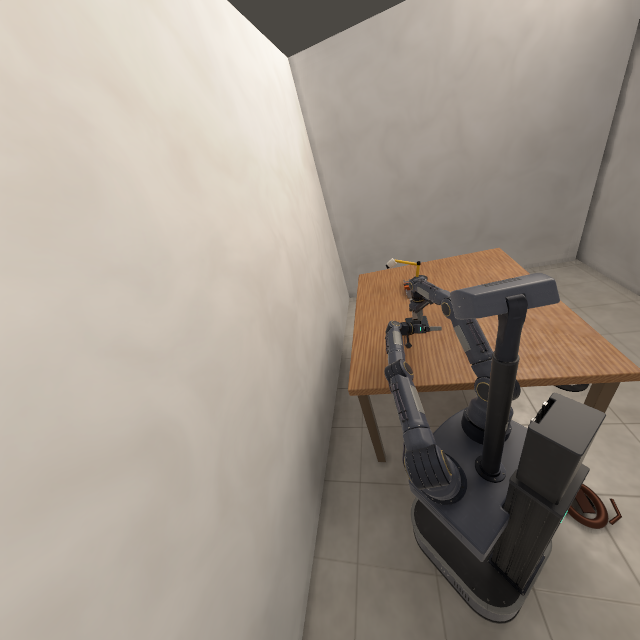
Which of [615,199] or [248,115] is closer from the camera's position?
[248,115]

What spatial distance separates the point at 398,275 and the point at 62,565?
2.239 metres

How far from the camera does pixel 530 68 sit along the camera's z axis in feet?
7.094

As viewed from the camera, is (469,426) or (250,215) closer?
(469,426)

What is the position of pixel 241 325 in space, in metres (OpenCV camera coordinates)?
(-0.338, 0.024, 1.089)

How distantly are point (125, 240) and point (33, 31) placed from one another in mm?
431

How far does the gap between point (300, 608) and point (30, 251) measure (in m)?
1.762

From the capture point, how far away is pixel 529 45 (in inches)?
82.31

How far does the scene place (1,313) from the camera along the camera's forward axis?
0.434 m

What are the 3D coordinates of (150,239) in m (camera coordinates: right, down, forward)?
(-0.488, -0.232, 0.727)

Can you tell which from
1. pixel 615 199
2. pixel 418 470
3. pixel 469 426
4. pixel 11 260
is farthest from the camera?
pixel 615 199

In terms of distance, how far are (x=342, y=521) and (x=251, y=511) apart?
835 mm

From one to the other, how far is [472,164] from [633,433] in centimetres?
254.6

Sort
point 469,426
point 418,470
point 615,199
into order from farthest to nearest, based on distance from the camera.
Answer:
point 615,199 → point 469,426 → point 418,470

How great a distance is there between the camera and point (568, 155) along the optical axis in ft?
8.018

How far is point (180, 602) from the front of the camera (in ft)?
2.174

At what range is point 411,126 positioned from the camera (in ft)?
8.237

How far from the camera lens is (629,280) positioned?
235.3 centimetres

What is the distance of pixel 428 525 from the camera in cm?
121.3

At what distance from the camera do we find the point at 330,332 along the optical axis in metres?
2.463

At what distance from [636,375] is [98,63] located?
6.692ft

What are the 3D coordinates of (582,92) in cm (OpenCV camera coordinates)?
(227.8, -197.4, 219.3)

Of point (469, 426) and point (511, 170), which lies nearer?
point (469, 426)
